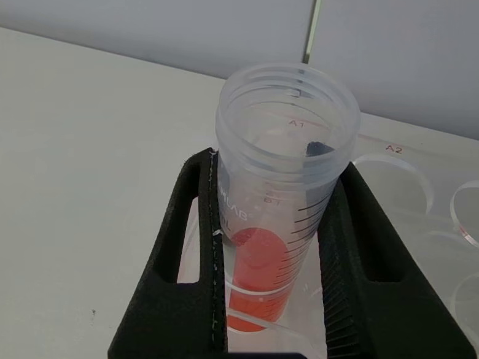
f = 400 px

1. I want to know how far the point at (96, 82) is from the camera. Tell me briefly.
Looks like 27.4 centimeters.
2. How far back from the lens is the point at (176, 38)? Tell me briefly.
Roughly 27.0 centimeters from the viewpoint.
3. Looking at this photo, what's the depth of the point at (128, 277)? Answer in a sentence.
The depth is 19.2 centimeters.
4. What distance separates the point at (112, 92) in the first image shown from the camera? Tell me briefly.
Approximately 26.9 centimeters.
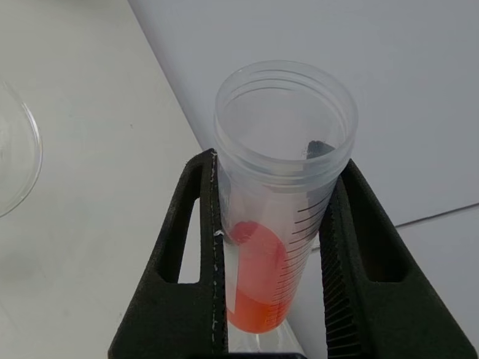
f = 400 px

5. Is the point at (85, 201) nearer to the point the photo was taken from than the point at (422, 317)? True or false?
False
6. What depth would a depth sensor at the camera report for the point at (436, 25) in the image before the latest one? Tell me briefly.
Around 22.2 centimeters.
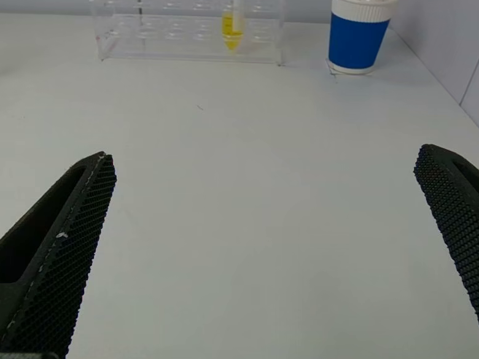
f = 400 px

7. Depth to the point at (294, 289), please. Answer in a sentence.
It's roughly 25.5 centimeters from the lens.
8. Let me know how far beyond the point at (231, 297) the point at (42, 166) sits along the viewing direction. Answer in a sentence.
It's 9.1 centimeters farther away.
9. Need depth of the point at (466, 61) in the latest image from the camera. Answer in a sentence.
I'd say 44.4 centimeters.
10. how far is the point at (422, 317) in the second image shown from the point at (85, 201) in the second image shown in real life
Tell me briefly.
About 26.9 centimeters, straight-line.
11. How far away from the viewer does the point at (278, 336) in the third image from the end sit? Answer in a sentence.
It's roughly 19.0 centimeters from the lens.
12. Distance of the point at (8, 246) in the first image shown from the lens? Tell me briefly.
Around 19.8 centimeters.
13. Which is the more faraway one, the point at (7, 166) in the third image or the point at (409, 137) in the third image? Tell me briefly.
The point at (409, 137) in the third image, I'd say.
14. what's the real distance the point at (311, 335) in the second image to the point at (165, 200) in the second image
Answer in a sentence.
They're about 22.5 centimeters apart.
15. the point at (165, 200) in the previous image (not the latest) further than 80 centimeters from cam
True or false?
False
